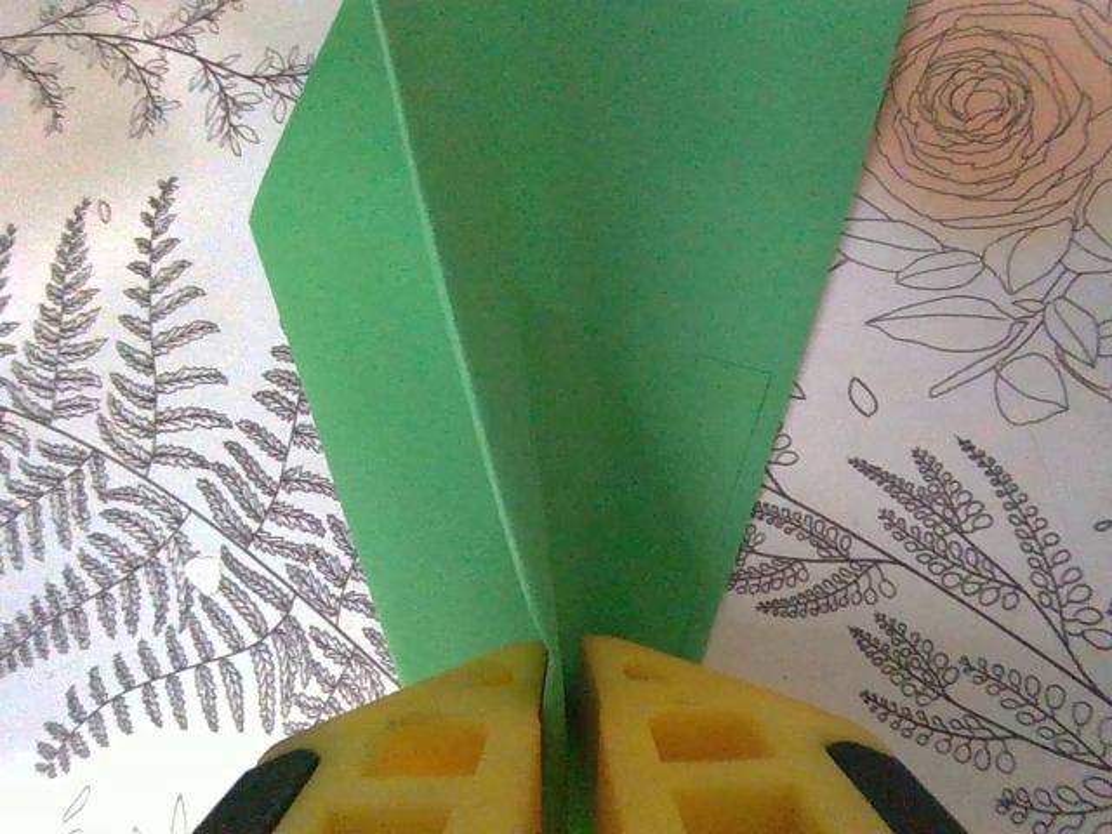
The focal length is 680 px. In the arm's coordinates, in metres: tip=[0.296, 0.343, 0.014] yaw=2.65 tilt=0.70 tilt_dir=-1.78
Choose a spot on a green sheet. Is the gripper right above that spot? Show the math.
Green sheet: pixel (546, 221)
Going straight down, the gripper lands at: (569, 674)
Gap right in the image ≈ -0.002 m
Gap up in the image ≈ 0.067 m
Image right, in the arm's axes = (cos(yaw), sin(yaw)) = (cos(2.65), sin(2.65)) = (-0.882, 0.472)
Image up, in the arm's axes = (-sin(yaw), cos(yaw)) = (-0.472, -0.882)
Move = gap right * image right + gap up * image up = -0.002 * (-0.882, 0.472) + 0.067 * (-0.472, -0.882) = (-0.030, -0.060) m
Goal = tip + move = (0.296, 0.343) + (-0.030, -0.060) = (0.266, 0.283) m
Distance to move = sqrt((-0.030)^2 + (-0.060)^2) = 0.067 m
Lined up (within 0.02 m)? 0.067 >= 0.02, so no
